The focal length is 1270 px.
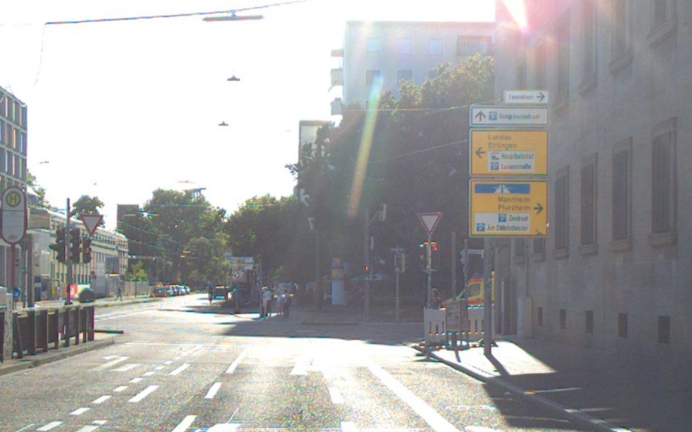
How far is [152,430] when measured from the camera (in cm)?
1386

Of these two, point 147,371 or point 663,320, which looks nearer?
point 147,371

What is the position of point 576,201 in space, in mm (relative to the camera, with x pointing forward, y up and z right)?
(34733, 366, 6298)

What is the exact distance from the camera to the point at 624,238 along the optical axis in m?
29.3

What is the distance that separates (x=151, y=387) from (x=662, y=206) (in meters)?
11.8

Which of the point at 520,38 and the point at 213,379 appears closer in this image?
the point at 213,379

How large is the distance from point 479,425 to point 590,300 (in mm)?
18533

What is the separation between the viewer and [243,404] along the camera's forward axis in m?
17.4

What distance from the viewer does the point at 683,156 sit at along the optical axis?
2531 cm

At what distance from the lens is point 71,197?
4282 centimetres

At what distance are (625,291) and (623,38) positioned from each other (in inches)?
228

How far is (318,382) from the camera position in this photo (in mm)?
21692

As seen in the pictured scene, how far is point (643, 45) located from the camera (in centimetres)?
2822

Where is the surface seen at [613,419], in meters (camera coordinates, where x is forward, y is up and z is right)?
(15.07, -2.31, 3.20)

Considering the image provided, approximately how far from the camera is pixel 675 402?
16.4 metres

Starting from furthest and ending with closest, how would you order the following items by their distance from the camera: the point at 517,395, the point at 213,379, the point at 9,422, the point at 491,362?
the point at 491,362 > the point at 213,379 > the point at 517,395 > the point at 9,422

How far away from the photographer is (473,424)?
1490 cm

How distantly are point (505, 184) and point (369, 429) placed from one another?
18.4 m

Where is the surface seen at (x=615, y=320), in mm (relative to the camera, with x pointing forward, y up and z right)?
(30489, -2411, 6472)

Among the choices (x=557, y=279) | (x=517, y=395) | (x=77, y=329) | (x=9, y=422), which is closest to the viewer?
(x=9, y=422)

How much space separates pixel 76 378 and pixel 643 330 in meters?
12.9

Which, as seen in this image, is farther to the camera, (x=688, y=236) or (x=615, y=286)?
(x=615, y=286)

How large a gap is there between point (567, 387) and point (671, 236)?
7136mm
